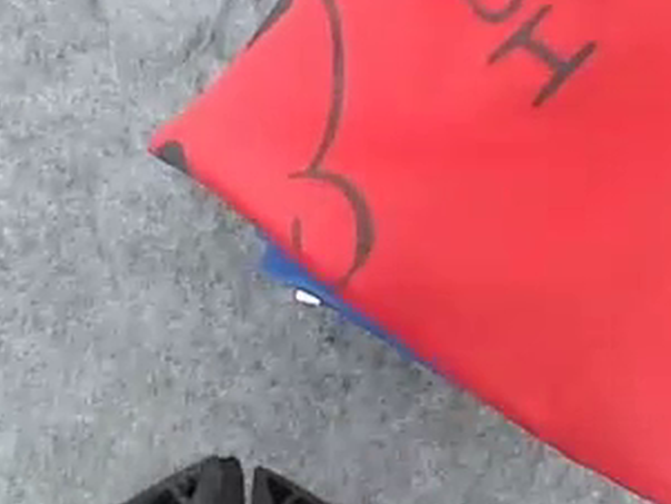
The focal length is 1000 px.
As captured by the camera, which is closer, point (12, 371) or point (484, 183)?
point (484, 183)

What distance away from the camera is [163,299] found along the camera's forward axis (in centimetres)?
25.6

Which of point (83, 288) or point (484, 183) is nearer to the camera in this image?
point (484, 183)

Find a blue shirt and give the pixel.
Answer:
[293,282]

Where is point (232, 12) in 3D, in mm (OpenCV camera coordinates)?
(-26, -60, 257)

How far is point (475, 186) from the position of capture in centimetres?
20.2

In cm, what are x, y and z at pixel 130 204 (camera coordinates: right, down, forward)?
(-5.2, -1.2, 25.4)

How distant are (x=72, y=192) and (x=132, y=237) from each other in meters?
0.02

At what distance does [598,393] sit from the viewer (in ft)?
0.62

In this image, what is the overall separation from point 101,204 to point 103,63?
35 millimetres

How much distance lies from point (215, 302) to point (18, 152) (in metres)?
0.06

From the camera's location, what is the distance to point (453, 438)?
0.875 ft

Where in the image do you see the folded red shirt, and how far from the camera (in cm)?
[649,146], 20.3 cm

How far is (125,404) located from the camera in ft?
0.84

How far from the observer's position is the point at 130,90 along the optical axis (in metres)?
0.25

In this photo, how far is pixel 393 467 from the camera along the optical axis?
26.4 centimetres

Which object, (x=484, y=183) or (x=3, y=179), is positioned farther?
(x=3, y=179)

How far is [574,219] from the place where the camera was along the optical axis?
0.20 meters

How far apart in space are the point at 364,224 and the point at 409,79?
3.6cm
